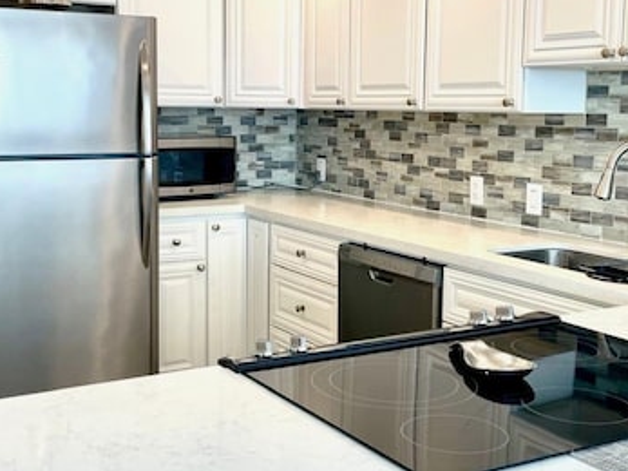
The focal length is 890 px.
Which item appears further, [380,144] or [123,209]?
[380,144]

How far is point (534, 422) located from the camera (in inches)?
48.7

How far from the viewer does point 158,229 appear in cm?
348

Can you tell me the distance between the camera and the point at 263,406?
1.29 meters

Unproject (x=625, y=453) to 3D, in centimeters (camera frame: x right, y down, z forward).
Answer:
(40, 28, 114)

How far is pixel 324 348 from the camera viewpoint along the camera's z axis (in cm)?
159

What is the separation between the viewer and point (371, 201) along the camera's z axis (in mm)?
4080

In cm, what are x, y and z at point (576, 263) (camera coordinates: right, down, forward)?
(83, 9, 281)

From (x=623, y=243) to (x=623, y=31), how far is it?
719mm

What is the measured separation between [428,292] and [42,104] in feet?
4.93

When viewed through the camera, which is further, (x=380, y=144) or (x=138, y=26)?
(x=380, y=144)

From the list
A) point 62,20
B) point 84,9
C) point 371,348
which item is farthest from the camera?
point 84,9

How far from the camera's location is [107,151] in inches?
128

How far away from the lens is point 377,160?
13.4ft

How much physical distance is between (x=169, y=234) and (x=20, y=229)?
70 centimetres

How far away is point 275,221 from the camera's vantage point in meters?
3.68

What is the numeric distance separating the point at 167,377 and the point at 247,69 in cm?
282

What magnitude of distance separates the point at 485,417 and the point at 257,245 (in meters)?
2.62

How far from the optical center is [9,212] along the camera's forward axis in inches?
123

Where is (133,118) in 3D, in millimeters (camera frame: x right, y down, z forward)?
(-673, -435, 3286)

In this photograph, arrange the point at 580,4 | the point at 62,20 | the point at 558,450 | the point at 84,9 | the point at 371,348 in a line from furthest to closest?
the point at 84,9 > the point at 62,20 > the point at 580,4 > the point at 371,348 > the point at 558,450

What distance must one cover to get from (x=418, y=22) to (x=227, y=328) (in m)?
1.54
